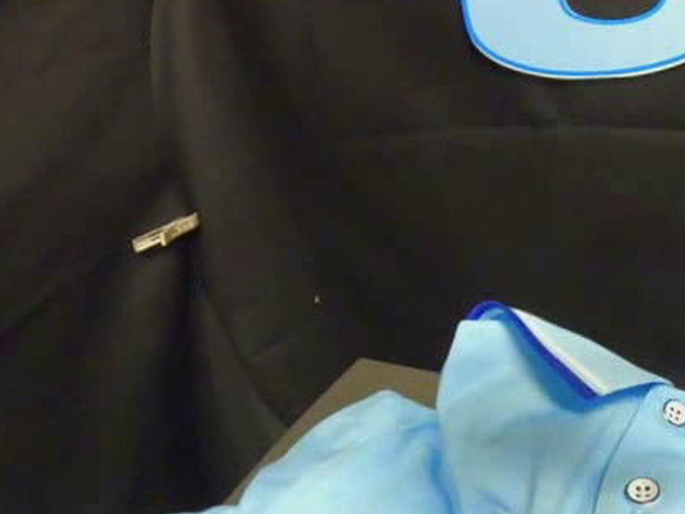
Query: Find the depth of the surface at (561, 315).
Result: Somewhere near 675 millimetres.
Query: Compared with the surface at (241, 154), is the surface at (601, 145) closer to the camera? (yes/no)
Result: yes
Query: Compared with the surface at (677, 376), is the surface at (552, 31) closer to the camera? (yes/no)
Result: yes
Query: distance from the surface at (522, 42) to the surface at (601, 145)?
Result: roughly 169 millimetres
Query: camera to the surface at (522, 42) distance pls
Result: That's 546 millimetres.
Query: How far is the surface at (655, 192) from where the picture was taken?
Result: 533 millimetres.
